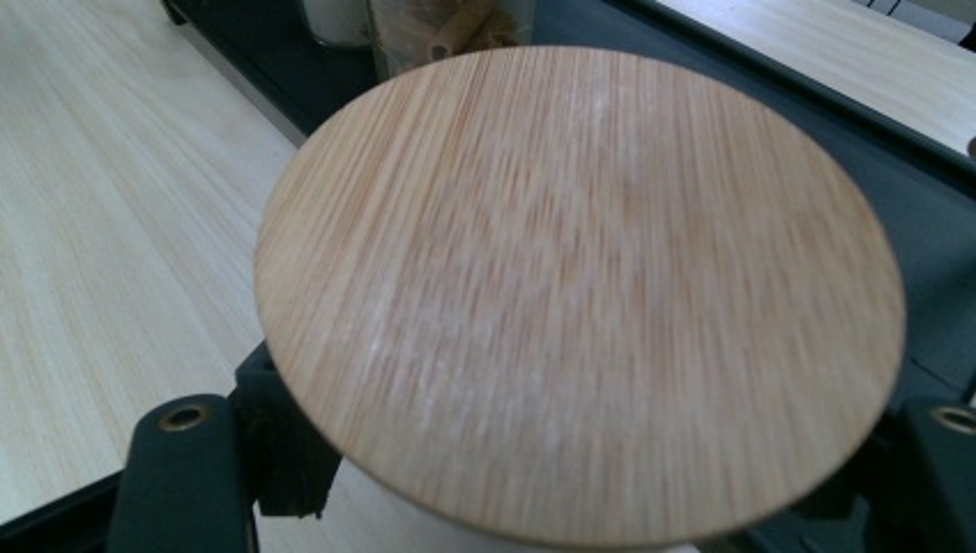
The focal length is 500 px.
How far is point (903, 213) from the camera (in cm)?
20.5
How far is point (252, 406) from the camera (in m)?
0.076
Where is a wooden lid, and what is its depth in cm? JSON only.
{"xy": [581, 302], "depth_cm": 6.4}
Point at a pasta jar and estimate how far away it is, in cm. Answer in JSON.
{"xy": [424, 31], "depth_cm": 17.4}
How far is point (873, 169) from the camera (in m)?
0.219
